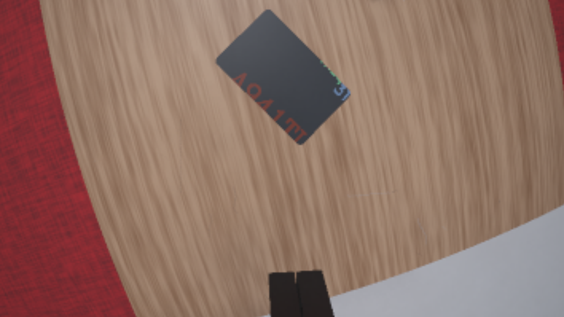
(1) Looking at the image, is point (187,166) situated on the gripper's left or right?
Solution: left
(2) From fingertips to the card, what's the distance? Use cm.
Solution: around 16.6 cm
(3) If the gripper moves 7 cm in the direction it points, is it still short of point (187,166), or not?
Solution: yes
